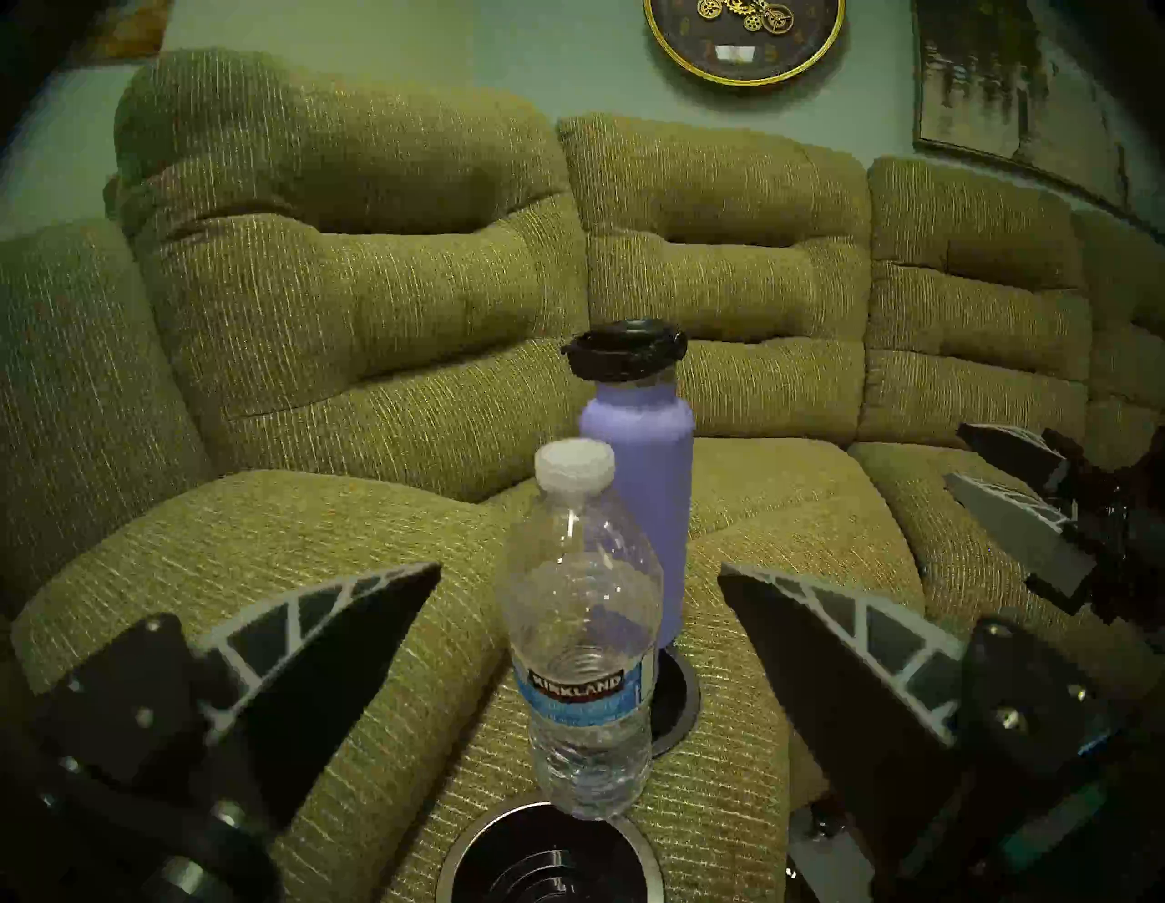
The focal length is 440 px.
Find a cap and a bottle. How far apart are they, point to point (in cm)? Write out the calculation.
Cap: pixel (572, 465), depth: about 14.6 cm
Bottle: pixel (580, 597), depth: about 14.8 cm
Offset in the image plane: about 4.5 cm
Depth offset = 14.8 - 14.6 = 0.2 cm
Total distance = sqrt(offset in the image plane^2 + depth offset^2) = sqrt(4.5^2 + 0.2^2) = 4.5 cm
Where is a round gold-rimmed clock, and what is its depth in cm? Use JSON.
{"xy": [734, 42], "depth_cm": 109.1}
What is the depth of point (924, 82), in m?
0.974
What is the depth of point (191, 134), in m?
0.371
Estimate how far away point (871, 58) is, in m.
1.014
